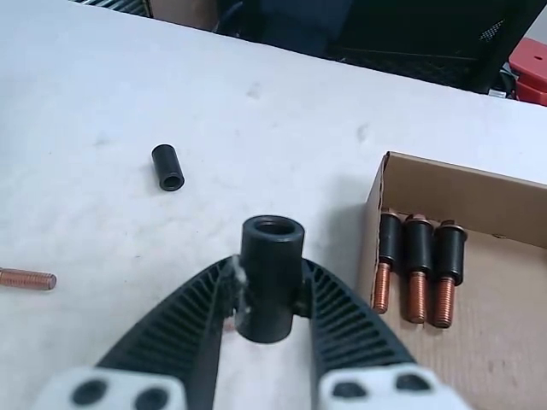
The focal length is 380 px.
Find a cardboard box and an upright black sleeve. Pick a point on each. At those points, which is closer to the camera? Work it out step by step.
Cardboard box: at (492, 334), depth ≈ 22.7 cm
Upright black sleeve: at (273, 248), depth ≈ 11.9 cm
Compare the depths: 11.9 < 22.7
Closer: upright black sleeve
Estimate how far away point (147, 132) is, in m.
0.319
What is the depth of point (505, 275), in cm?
25.6
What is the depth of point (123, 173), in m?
0.287
